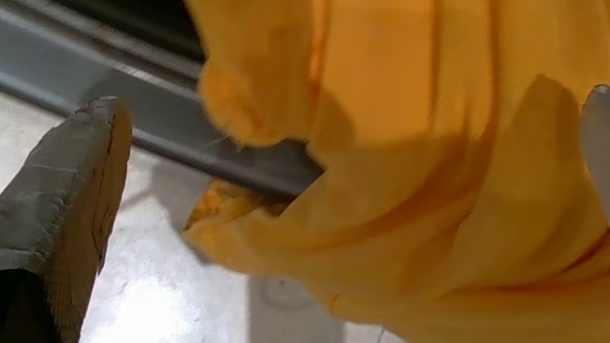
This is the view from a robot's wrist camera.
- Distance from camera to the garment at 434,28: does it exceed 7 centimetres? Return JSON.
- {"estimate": true}
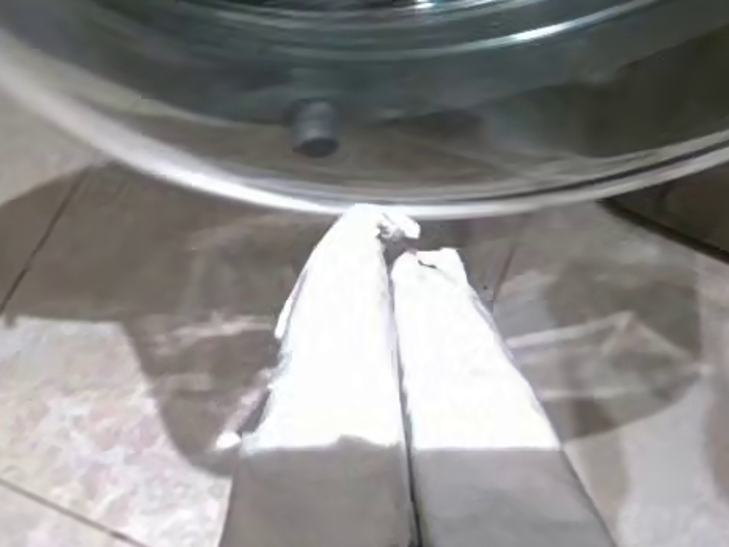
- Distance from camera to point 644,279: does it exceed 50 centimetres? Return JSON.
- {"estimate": true}
